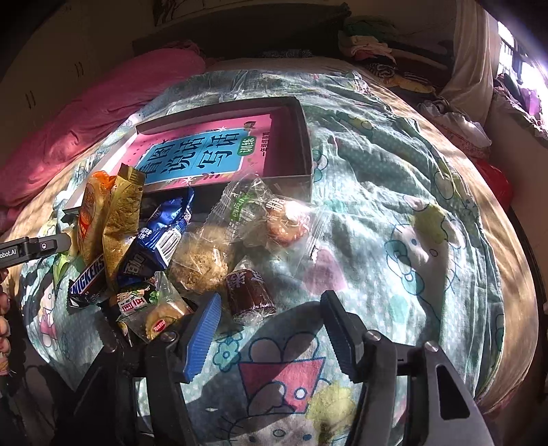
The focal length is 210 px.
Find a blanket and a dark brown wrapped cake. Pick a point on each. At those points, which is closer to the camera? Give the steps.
Blanket: pixel (393, 205), depth ≈ 17.4 cm
Dark brown wrapped cake: pixel (248, 292), depth ≈ 12.1 cm
Comparison: 12.1 < 17.4
Answer: dark brown wrapped cake
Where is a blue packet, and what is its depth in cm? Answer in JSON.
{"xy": [160, 236], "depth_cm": 11.5}
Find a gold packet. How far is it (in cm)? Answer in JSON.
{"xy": [123, 219], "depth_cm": 12.6}
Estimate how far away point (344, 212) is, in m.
0.172
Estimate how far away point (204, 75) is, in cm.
49.4
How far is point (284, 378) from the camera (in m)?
0.104
